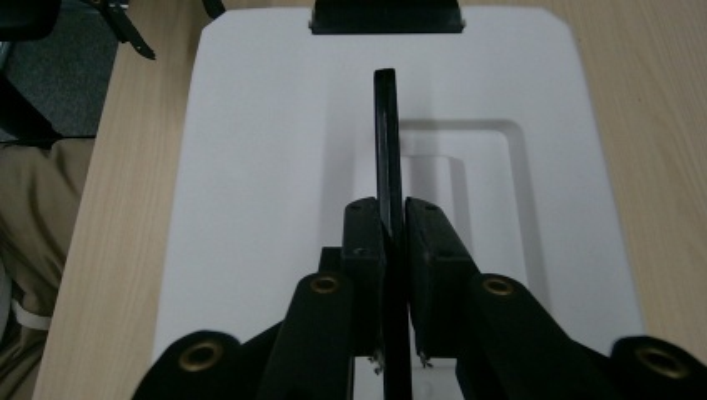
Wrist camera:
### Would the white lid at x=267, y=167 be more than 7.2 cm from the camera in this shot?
yes

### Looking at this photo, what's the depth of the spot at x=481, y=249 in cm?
Looks like 14.1 cm.

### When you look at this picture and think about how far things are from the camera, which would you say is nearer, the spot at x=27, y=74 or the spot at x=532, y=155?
Pretty sure it's the spot at x=532, y=155.

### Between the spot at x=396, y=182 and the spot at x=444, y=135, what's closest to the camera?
That's the spot at x=396, y=182.

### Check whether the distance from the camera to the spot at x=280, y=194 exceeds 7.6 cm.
yes

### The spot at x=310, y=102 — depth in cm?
15.9 cm from the camera.

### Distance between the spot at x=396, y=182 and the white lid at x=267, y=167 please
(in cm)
Looks like 6.6 cm.

